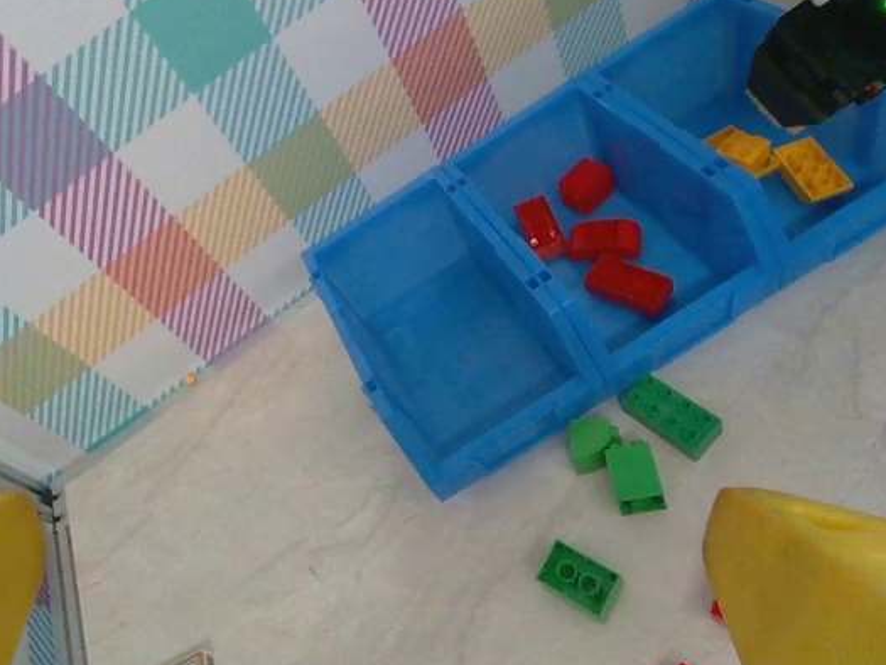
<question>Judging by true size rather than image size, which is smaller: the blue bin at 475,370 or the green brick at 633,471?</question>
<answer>The green brick.</answer>
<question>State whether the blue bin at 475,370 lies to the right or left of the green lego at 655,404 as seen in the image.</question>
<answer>Left.</answer>
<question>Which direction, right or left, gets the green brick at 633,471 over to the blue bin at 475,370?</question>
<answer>Left.</answer>
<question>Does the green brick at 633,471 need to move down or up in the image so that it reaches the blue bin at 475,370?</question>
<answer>Up.</answer>
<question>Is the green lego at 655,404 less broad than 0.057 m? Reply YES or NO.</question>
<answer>YES.</answer>
